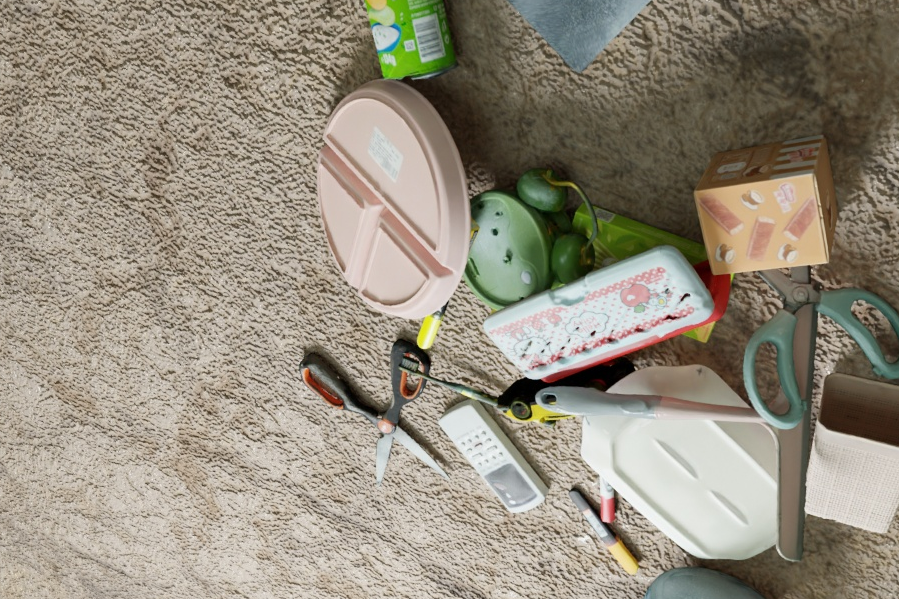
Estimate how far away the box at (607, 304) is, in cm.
81.4
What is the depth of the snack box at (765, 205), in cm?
75.5
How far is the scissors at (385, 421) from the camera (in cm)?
108.5
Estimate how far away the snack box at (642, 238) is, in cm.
86.4
